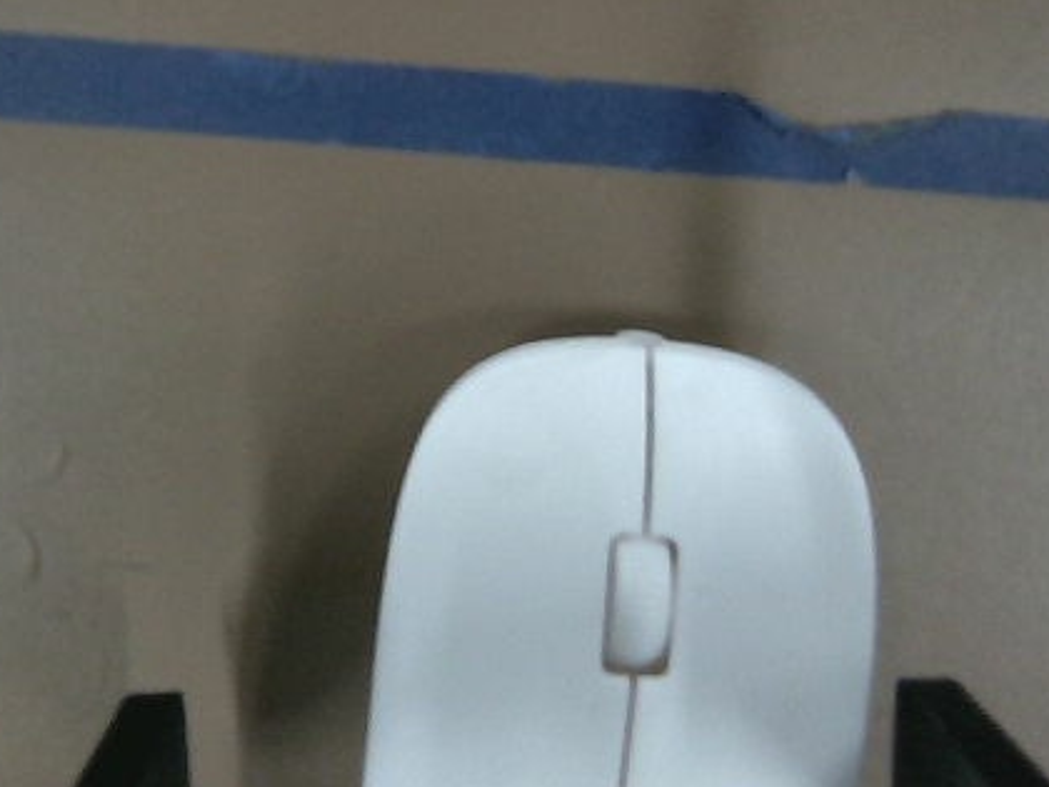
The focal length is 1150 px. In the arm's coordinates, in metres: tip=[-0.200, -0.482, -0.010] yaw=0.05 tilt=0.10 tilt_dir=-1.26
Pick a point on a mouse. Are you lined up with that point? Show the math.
Mouse: pixel (623, 668)
Spot straight below the gripper: (535, 718)
Offset right in the image ≈ 0.006 m
Offset up in the image ≈ 0.024 m
Image right, in the arm's axes = (cos(yaw), sin(yaw)) = (cos(0.05), sin(0.05)) = (0.999, 0.050)
Image up, in the arm's axes = (-sin(yaw), cos(yaw)) = (-0.050, 0.999)
Move = offset right · image right + offset up · image up = 0.006 · (0.999, 0.050) + 0.024 · (-0.050, 0.999) = (0.005, 0.024) m
Goal = tip + move = (-0.200, -0.482) + (0.005, 0.024) = (-0.195, -0.458) m
Distance to move = √(0.005² + 0.024²) = 0.025 m
Lined up (within 0.02 m)? 0.025 ≥ 0.02, so no
